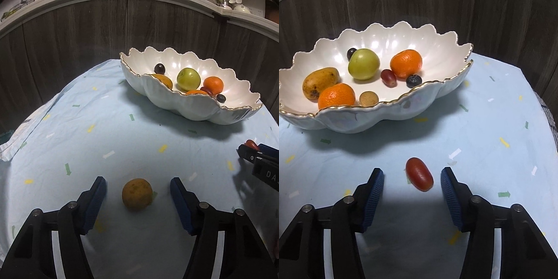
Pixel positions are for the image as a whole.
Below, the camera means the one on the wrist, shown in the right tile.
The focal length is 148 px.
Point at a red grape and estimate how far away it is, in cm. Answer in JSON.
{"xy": [419, 177], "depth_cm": 11.3}
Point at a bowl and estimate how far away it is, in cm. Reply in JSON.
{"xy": [385, 113], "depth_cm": 10.6}
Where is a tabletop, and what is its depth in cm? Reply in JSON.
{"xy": [481, 134], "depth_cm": 15.0}
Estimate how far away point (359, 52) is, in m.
0.178
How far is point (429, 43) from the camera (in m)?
0.226
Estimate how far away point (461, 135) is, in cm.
15.1
